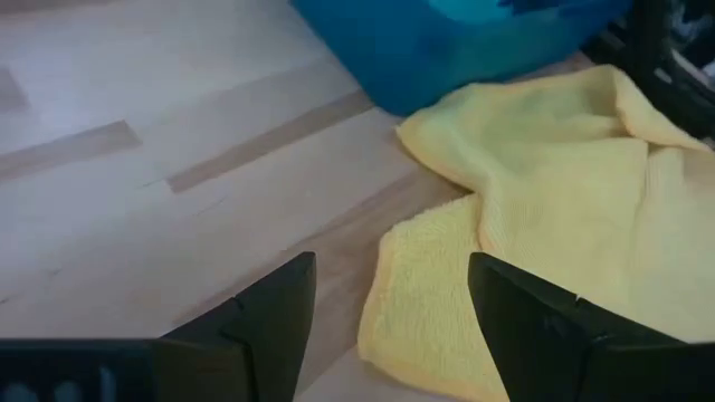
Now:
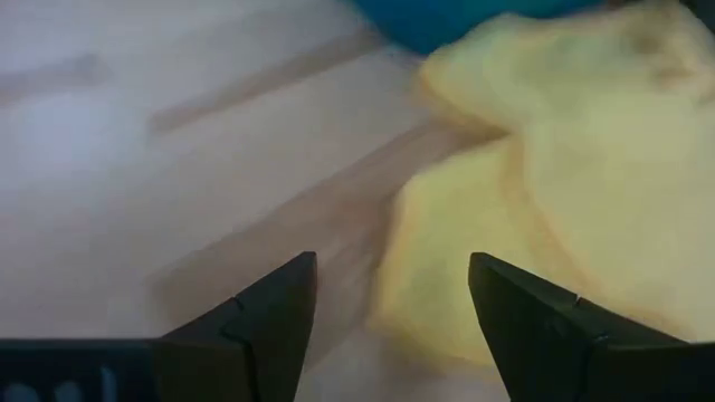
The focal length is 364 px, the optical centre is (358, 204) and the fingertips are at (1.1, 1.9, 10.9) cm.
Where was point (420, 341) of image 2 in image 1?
[396, 368]
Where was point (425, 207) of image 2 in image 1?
[404, 250]
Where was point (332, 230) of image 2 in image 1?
[324, 273]
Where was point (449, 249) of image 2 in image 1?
[424, 290]
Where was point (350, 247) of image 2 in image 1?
[339, 288]
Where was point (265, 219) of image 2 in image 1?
[270, 263]
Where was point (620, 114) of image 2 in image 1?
[568, 170]
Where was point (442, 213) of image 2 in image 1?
[418, 260]
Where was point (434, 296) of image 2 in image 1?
[410, 330]
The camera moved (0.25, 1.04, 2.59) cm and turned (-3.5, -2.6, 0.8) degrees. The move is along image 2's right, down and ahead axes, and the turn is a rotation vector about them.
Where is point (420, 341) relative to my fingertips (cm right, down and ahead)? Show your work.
Same point in image 1: (396, 368)
Lens distortion: small
Corrected for the turn = (396, 368) rotated by (3.5, 2.6, -0.8) degrees = (414, 342)
Parallax in x = 414 - 420 = -6 px, too small to triangulate
Depth ~ 10.9 cm
Right of the camera = (x - centre x) * depth / focal length = (420 - 358) * 10.9 / 364 = 1.9 cm
Down from the camera = (y - centre y) * depth / focal length = (341 - 204) * 10.9 / 364 = 4.1 cm
From the fingertips = (right, down, depth) - fingertips = (1.9, 4.1, 10.9) - (1.1, 1.9, 10.9) = (0.8, 2.2, 0.0) cm
Between the fingers? no
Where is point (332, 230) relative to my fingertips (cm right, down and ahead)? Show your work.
Same point in image 1: (324, 273)
Lens distortion: small
Corrected for the turn = (324, 273) rotated by (3.5, 2.6, -0.8) degrees = (342, 250)
Parallax in y = 250 - 230 = 20 px
Pixels from centre = 250 - 204 = 46 px
Depth = (focal length * move down - pixels from centre * move ahead) / parallax = (364 * 1.04 - 46 * 2.59) / 20 = (378.56 - 119.14) / 20 = 259.42 / 20 = 13.0 cm
Right of the camera = (x - centre x) * depth / focal length = (332 - 358) * 13.0 / 364 = -0.9 cm
Down from the camera = (y - centre y) * depth / focal length = (230 - 204) * 13.0 / 364 = 0.9 cm
From the fingertips = (right, down, depth) - fingertips = (-0.9, 0.9, 13.0) - (1.1, 1.9, 10.9) = (-2.0, -1.0, 2.1) cm
Between the fingers? no
